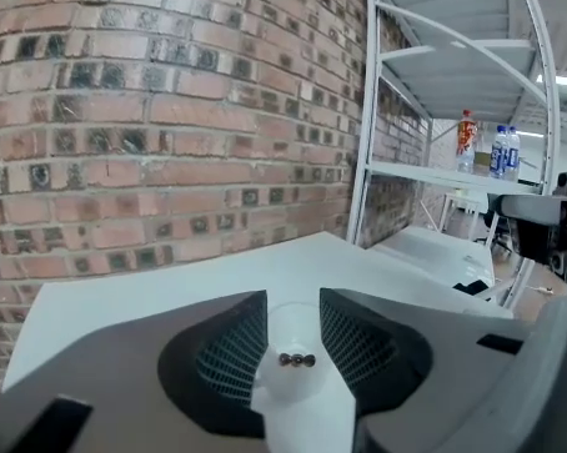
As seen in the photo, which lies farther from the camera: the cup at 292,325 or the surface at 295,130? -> the surface at 295,130
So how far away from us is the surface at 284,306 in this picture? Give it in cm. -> approximately 22.3 cm
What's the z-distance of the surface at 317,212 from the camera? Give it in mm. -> approximately 640 mm
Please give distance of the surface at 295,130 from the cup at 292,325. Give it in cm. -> approximately 46.3 cm
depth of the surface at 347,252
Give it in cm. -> approximately 54.8 cm
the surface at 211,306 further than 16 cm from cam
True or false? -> false
